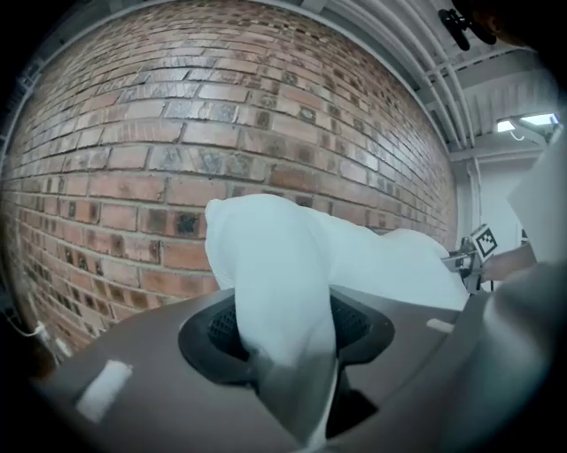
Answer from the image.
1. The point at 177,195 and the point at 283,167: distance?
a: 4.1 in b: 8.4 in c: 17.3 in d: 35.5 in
b
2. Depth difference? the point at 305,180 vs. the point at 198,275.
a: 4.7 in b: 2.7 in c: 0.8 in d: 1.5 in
b
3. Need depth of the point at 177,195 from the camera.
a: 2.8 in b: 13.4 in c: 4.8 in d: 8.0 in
d
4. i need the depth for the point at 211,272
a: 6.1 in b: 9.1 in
b
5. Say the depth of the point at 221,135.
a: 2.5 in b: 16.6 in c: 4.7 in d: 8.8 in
d
